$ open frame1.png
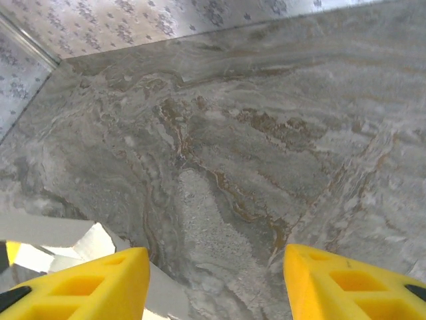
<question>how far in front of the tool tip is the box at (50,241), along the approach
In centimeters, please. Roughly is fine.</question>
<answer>The box at (50,241) lies ahead of the gripper tips, along the gripper axis, by 8 centimetres.</answer>
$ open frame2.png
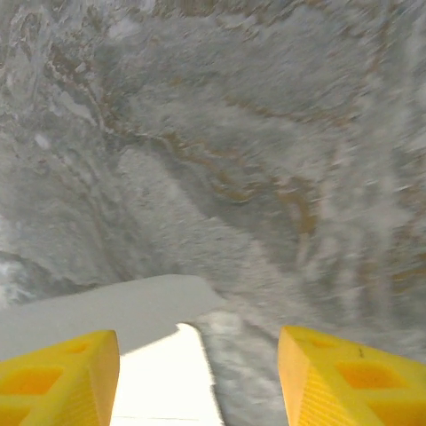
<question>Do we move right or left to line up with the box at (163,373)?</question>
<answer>The lateral correction needed for the box at (163,373) is to the left.</answer>
